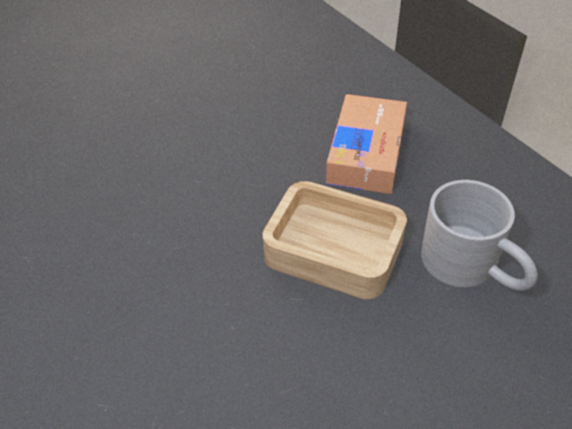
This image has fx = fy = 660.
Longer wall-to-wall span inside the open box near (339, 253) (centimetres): 10.4
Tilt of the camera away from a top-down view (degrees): 43
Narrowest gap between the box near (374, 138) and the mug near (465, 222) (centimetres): 6.7
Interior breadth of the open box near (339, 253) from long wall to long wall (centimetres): 7.6
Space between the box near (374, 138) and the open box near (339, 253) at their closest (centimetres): 3.5
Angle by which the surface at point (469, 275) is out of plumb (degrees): 2
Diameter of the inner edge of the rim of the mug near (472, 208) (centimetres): 6.7
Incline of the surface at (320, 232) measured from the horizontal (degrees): 0
